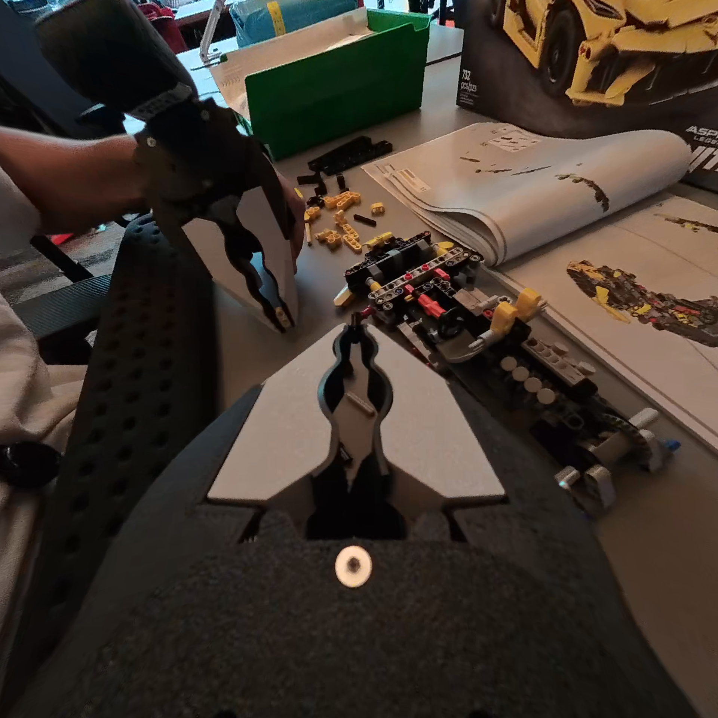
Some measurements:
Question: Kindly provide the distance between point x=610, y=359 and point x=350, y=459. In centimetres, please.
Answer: 17.8 centimetres

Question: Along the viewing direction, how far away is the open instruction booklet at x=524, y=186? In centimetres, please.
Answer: 26.2 centimetres

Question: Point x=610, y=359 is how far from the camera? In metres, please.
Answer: 0.194 metres

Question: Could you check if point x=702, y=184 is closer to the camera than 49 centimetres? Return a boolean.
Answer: true

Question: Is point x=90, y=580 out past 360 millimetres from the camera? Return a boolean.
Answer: false

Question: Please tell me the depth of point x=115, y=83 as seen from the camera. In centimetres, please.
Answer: 14.0 centimetres

